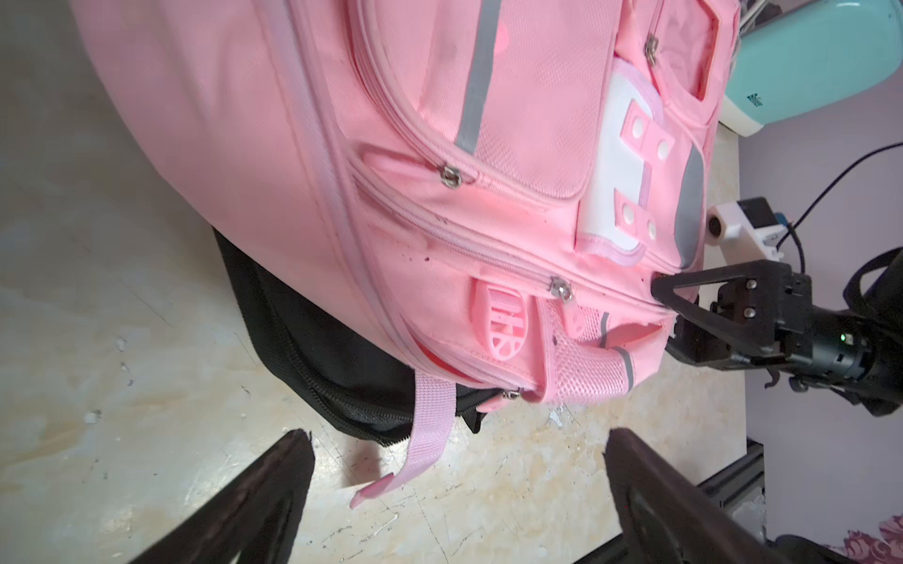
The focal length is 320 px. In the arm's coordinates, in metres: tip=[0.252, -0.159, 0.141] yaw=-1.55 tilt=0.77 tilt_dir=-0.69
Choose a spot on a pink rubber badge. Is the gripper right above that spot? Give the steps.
Pink rubber badge: at (503, 325)
Spot straight below the gripper: (346, 372)
Offset right in the image ≈ 0.051 m
Offset up in the image ≈ 0.032 m
Image right, in the arm's axes = (cos(yaw), sin(yaw)) = (cos(-1.55), sin(-1.55)) = (0.021, -1.000)
Image up, in the arm's axes = (-sin(yaw), cos(yaw)) = (1.000, 0.021)
Move = offset right * image right + offset up * image up = 0.051 * (0.021, -1.000) + 0.032 * (1.000, 0.021) = (0.033, -0.050) m
Target = tip + move = (0.252, -0.159) + (0.033, -0.050) = (0.285, -0.209) m
Distance to move = sqrt(0.033^2 + (-0.050)^2) = 0.060 m
Lined up (within 0.02 m)? 0.060 >= 0.02, so no
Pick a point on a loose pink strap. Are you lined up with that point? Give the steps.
Loose pink strap: at (430, 425)
Spot straight below the gripper: (346, 372)
Offset right in the image ≈ 0.023 m
Offset up in the image ≈ -0.013 m
Image right, in the arm's axes = (cos(yaw), sin(yaw)) = (cos(-1.55), sin(-1.55)) = (0.021, -1.000)
Image up, in the arm's axes = (-sin(yaw), cos(yaw)) = (1.000, 0.021)
Move = offset right * image right + offset up * image up = 0.023 * (0.021, -1.000) + (-0.013) * (1.000, 0.021) = (-0.013, -0.023) m
Target = tip + move = (0.252, -0.159) + (-0.013, -0.023) = (0.239, -0.182) m
Distance to move = sqrt((-0.013)^2 + (-0.023)^2) = 0.026 m
Lined up (within 0.02 m)? 0.026 >= 0.02, so no
